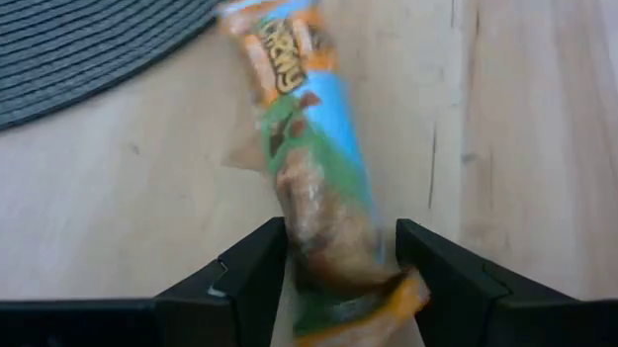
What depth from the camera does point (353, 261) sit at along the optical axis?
8.8cm

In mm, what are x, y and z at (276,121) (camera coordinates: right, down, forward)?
(-11, -17, 106)

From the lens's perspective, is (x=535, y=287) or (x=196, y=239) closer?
(x=535, y=287)

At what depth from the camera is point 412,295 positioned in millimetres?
85

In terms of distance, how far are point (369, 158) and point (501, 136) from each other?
2.25 inches

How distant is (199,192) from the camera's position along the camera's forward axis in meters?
0.112

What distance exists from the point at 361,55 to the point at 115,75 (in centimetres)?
9.8

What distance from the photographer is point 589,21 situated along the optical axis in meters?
0.156

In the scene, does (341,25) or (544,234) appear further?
(341,25)

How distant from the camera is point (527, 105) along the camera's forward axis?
136 mm

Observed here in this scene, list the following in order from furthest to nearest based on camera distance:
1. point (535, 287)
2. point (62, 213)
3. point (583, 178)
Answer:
1. point (583, 178)
2. point (62, 213)
3. point (535, 287)

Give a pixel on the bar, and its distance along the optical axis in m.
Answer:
(323, 173), 0.094 m

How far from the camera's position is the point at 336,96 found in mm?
104

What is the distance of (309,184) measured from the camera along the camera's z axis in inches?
3.67

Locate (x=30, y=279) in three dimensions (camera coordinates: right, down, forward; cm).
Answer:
(-8.6, 3.3, 9.8)

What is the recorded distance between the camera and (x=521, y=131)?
0.131 m

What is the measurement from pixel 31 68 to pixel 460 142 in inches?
6.61

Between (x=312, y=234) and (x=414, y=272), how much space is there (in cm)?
3.0
